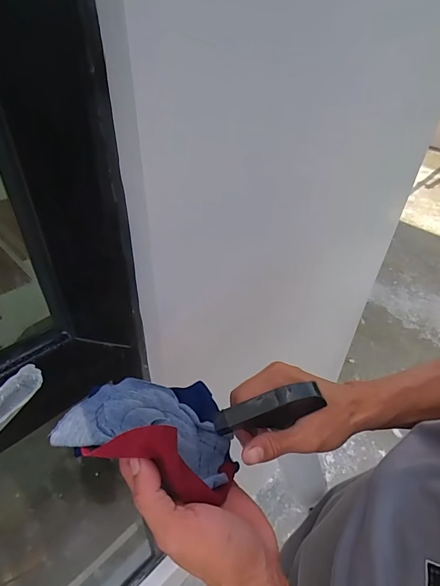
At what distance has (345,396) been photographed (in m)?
0.33

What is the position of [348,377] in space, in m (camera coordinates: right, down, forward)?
(0.550, 0.361, 1.549)

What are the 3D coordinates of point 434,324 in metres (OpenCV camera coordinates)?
(1.029, 0.150, 1.742)

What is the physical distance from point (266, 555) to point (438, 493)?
0.12 m

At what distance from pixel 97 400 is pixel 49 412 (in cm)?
12.0

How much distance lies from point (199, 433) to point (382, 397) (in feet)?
0.56

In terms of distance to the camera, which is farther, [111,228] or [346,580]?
[111,228]

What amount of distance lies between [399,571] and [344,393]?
0.431ft

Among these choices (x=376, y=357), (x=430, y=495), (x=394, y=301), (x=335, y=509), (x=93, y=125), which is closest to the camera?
(x=430, y=495)

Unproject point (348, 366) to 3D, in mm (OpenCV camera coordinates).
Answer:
(559, 320, 1581)

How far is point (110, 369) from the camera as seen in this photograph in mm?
426

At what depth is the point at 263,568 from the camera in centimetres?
23.8

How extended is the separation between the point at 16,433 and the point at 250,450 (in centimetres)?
24.7

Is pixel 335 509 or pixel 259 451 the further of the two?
pixel 335 509

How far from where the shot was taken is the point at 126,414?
293 millimetres

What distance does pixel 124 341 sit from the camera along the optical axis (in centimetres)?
41.0

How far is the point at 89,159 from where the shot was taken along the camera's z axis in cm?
29.3

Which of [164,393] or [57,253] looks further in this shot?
[164,393]

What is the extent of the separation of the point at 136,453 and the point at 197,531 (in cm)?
6.1

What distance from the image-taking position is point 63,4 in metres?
0.23

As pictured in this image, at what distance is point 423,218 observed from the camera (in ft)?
7.98

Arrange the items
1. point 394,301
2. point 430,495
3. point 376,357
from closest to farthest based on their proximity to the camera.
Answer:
point 430,495
point 376,357
point 394,301

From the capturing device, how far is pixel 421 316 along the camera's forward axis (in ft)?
5.87
